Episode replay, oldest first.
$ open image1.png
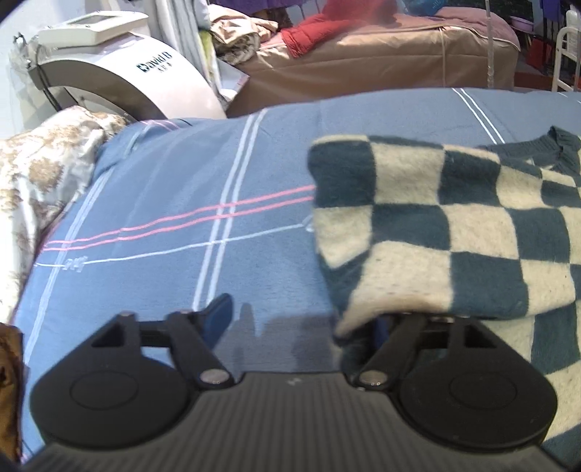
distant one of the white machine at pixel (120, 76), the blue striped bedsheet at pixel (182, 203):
the white machine
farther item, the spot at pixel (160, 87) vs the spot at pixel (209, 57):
the spot at pixel (209, 57)
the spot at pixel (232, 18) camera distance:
81.1 cm
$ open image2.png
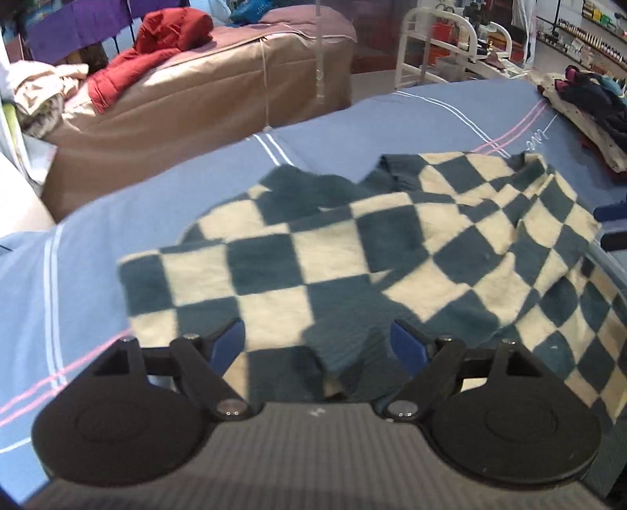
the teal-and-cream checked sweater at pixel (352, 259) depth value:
21.6 cm
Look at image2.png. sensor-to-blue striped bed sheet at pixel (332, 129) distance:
35.6 cm
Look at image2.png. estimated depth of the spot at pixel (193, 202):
27.6 cm
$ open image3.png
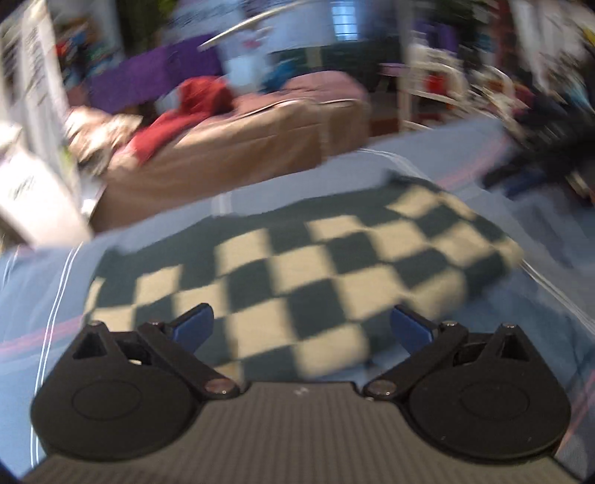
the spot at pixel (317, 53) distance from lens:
293.8 cm
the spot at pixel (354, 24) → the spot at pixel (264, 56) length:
144.7 cm
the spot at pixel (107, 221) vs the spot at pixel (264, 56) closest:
the spot at pixel (107, 221)
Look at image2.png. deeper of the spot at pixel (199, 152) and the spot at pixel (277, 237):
the spot at pixel (199, 152)
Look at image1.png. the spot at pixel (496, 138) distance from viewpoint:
21.6 cm
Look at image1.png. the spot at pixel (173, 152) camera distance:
36.4 cm
